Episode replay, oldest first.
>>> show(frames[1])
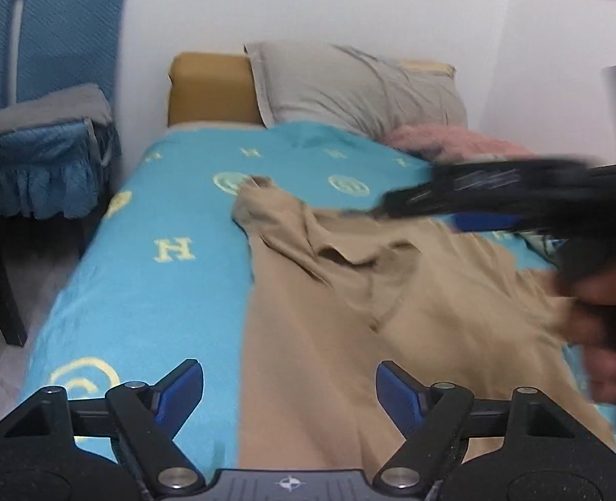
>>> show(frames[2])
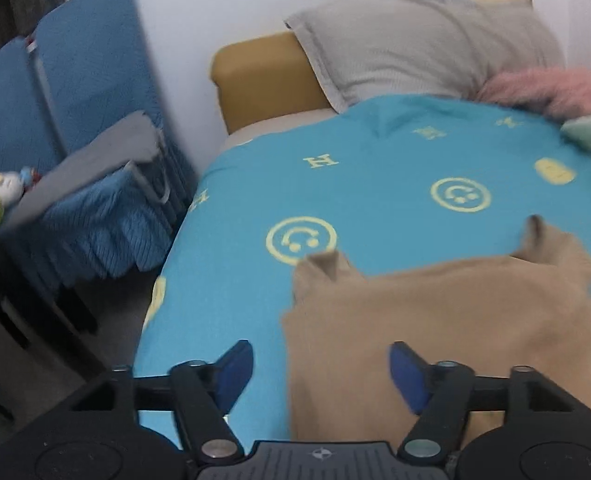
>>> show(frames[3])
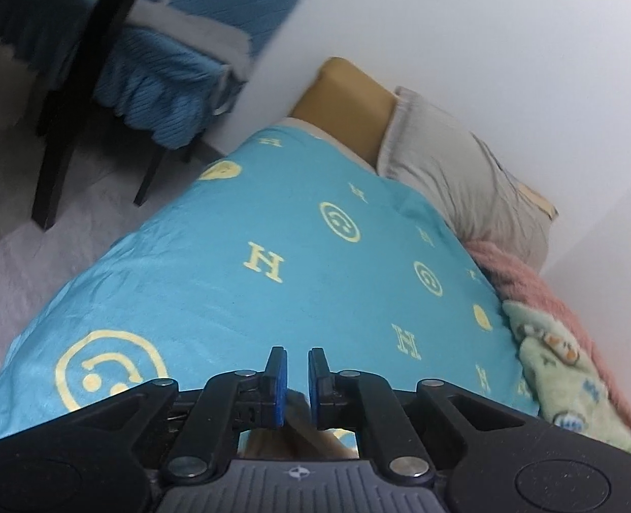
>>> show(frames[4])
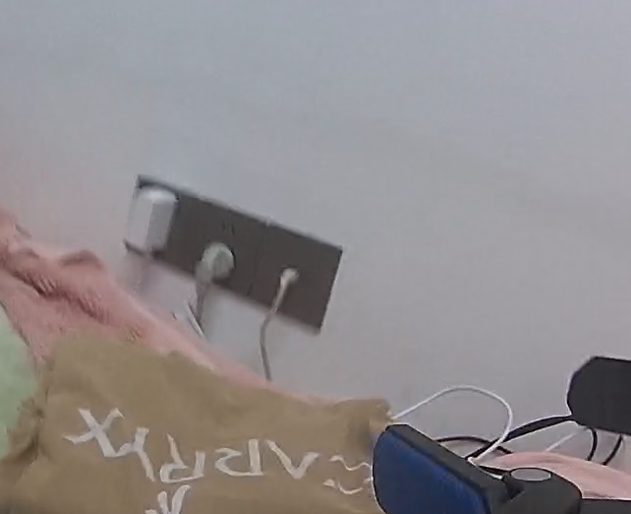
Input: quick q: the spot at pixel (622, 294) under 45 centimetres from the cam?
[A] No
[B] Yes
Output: A
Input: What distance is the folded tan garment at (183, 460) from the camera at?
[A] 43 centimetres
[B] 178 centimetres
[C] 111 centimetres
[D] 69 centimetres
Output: A
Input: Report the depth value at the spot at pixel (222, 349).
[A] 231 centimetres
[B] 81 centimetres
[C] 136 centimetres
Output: B
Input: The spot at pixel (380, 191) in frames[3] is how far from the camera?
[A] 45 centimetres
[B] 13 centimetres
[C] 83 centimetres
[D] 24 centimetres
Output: C
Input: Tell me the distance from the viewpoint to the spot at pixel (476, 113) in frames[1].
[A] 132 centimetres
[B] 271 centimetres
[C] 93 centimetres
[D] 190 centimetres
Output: A
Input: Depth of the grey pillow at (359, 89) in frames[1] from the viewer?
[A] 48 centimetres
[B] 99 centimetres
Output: B
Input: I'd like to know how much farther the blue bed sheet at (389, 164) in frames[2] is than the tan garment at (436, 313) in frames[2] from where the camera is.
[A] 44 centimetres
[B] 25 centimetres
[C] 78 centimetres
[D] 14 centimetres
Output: B
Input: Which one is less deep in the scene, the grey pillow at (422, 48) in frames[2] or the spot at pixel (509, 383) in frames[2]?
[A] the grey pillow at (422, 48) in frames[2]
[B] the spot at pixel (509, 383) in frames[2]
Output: B
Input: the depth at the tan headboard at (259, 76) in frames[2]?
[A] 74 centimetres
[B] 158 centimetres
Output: A
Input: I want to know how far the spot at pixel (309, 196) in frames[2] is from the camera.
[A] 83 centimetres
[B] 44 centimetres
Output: B
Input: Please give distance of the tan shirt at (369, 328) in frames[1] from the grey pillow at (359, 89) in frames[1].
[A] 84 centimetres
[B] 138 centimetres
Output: A
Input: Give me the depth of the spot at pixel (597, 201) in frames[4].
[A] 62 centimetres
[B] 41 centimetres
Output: A
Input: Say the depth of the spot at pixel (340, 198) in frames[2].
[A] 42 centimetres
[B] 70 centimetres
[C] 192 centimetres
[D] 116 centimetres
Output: A
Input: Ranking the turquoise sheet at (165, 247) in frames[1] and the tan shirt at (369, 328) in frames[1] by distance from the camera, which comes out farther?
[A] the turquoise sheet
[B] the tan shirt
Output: A
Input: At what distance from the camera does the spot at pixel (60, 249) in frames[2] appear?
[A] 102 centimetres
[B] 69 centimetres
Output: B
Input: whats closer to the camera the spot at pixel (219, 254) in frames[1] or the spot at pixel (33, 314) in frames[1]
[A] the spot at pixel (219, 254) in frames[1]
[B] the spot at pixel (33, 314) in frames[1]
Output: A
